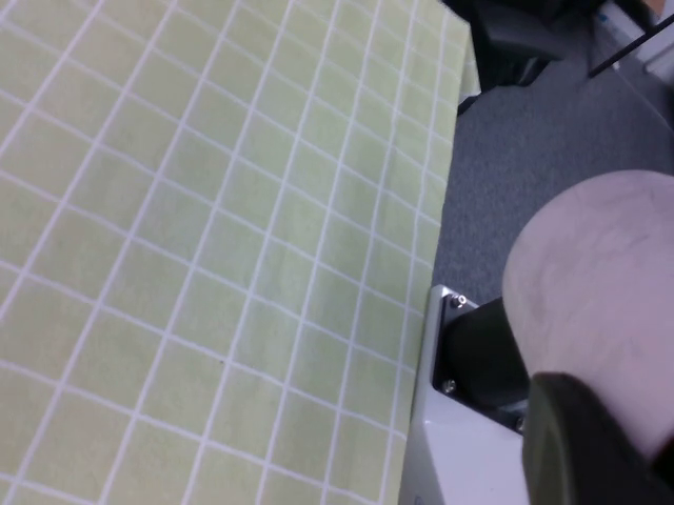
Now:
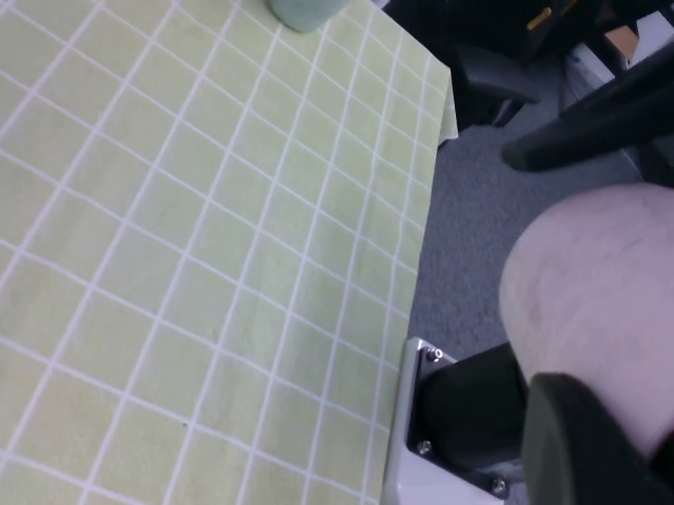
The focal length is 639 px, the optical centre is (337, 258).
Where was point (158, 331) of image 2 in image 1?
[193, 278]
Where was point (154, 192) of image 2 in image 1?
[183, 148]
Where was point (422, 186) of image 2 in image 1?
[443, 140]
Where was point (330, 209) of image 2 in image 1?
[352, 164]
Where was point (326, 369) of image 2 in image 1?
[353, 314]
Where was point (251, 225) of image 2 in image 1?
[276, 179]
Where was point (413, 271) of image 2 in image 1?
[436, 223]
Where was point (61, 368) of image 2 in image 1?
[106, 309]
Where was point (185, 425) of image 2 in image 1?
[222, 363]
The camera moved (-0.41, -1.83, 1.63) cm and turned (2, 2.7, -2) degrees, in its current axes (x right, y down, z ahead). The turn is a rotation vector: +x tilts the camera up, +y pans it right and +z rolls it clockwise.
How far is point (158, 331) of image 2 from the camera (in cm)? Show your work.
Match in image 1: (193, 278)
Lens distortion: small
Without the rotation = (193, 278) rotated by (-2, -2.7, 2) degrees = (160, 295)
Shift in y = 295 - 331 = -36 px
Pixels from centre = 295 - 258 = 37 px
Depth = (focal length × move down - pixels from centre × move ahead) / shift = (639 × (-1.83) - 37 × 1.63) / (-36) = (-1169.37 - 60.31) / (-36) = -1229.68 / (-36) = 34.2 cm
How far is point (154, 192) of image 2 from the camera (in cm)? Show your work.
Match in image 1: (183, 148)
Lens distortion: small
Without the rotation = (183, 148) rotated by (-2, -2.7, 2) degrees = (155, 164)
Shift in y = 164 - 192 = -28 px
Pixels from centre = 164 - 258 = -94 px
Depth = (focal length × move down - pixels from centre × move ahead) / shift = (639 × (-1.83) - (-94) × 1.63) / (-28) = (-1169.37 - (-153.22)) / (-28) = -1016.15 / (-28) = 36.3 cm
